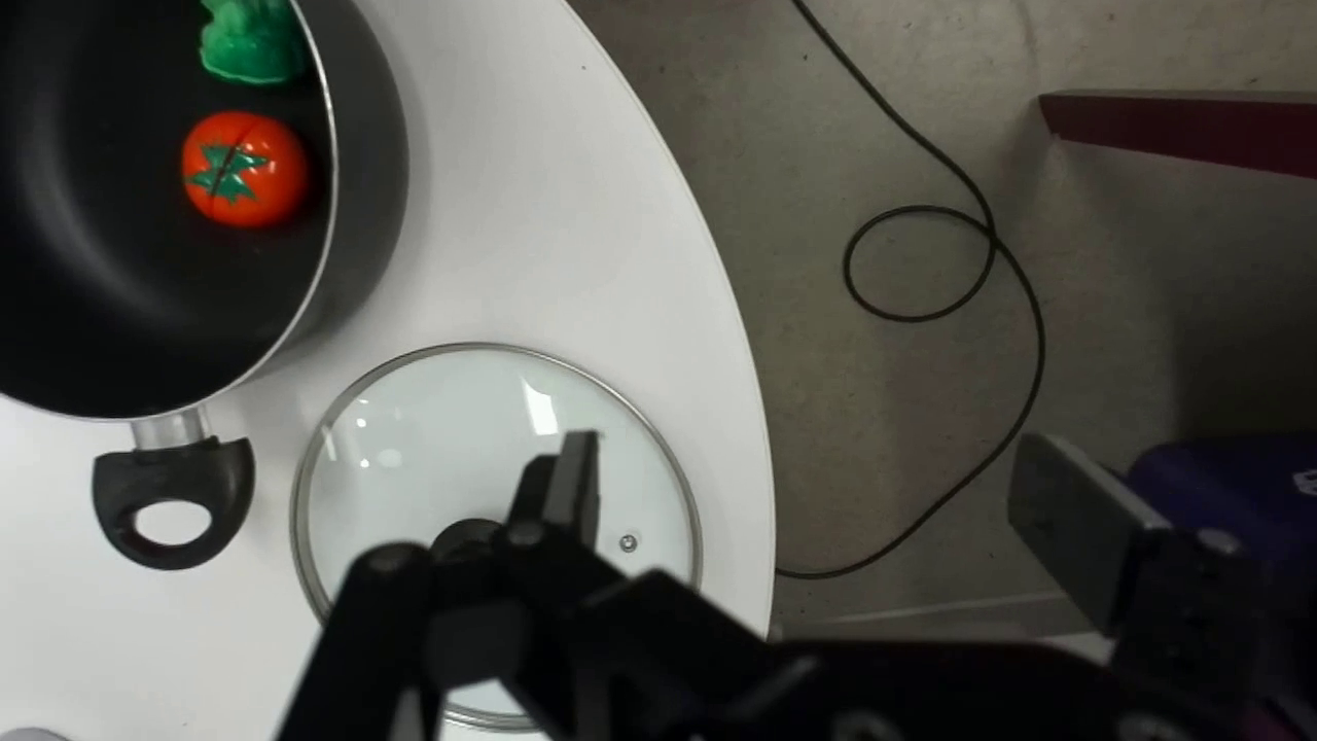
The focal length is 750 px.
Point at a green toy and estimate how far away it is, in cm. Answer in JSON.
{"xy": [253, 53], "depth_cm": 35.5}
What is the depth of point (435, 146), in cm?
40.0
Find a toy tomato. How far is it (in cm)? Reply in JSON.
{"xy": [244, 155], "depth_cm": 36.3}
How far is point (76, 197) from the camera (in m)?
0.413
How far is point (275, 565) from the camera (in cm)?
46.8
